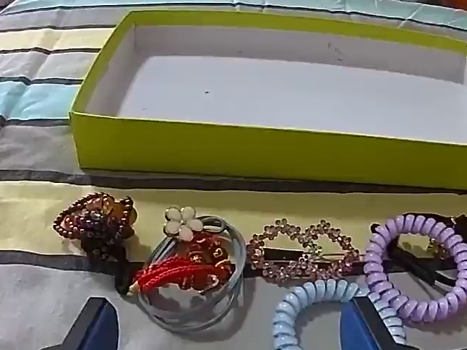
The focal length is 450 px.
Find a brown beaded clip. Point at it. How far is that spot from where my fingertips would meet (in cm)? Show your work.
Where the fingertips would meet: pixel (231, 305), depth ~ 13.1 cm
Brown beaded clip: pixel (315, 265), depth ~ 18.3 cm
Ahead = object depth - fingertip depth = 18.3 - 13.1 = 5.2 cm
Right of the fingertips ~ 3.5 cm
Down from the fingertips ~ -0.3 cm
Distance = sqrt(ahead**2 + right**2 + down**2) = sqrt(5.2**2 + 3.5**2 + (-0.3)**2) = 6.3 cm
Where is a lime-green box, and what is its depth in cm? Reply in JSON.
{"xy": [215, 92], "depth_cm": 28.3}
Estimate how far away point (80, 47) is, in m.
0.33
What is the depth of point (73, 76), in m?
0.30
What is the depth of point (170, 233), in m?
0.18
